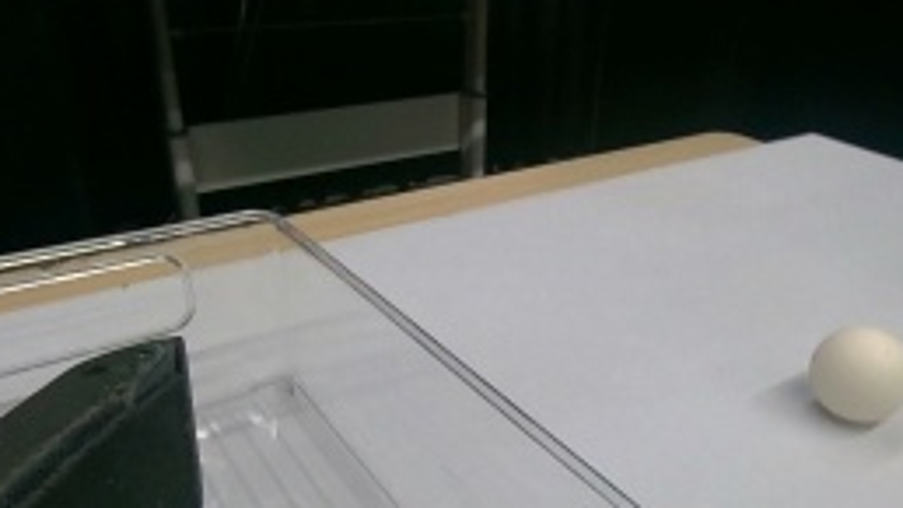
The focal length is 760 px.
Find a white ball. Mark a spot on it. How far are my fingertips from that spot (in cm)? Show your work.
Where the fingertips would meet: at (565, 366), depth ≈ 11.4 cm
White ball: at (862, 359), depth ≈ 30.6 cm
Ahead = object depth − fingertip depth = 30.6 − 11.4 = 19.2 cm
Right of the fingertips ≈ 13.7 cm
Down from the fingertips ≈ 1.0 cm
Total distance = √(ahead² + right² + down²) = √(19.2² + 13.7² + 1.0²) = 23.6 cm
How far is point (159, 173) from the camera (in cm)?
161.9
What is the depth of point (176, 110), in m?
1.574
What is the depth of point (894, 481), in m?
0.295
